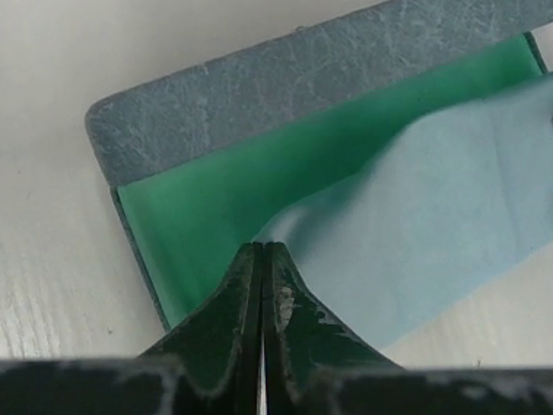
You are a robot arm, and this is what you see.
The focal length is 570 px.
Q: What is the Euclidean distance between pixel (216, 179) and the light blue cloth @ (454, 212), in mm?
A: 75mm
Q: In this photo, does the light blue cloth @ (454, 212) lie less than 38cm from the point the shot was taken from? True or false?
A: true
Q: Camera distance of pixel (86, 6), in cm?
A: 18.3cm
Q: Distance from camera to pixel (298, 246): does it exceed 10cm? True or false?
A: true
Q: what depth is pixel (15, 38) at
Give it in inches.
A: 7.0in
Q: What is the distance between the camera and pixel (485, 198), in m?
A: 0.175m
